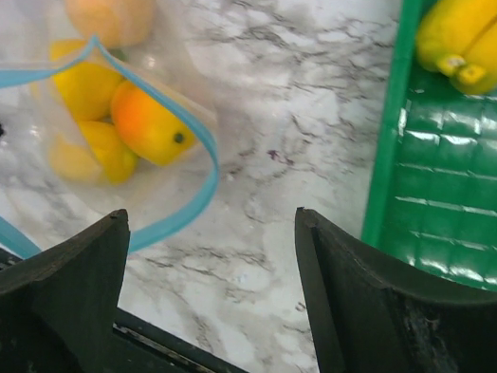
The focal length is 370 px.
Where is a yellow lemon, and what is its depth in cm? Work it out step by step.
Pixel: (71, 160)
Edges: (92, 182), (94, 122)
Size in the image = sqrt((94 - 92)^2 + (182 - 122)^2) = 60 px
Real size: about 5.4 cm
Distance = focal length * real size / size in the image = 370 * 5.4 / 60 = 33.3 cm
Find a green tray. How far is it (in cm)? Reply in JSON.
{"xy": [447, 211], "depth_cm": 28.7}
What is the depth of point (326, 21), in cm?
30.7
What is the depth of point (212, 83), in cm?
34.3
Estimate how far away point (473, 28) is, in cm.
24.0
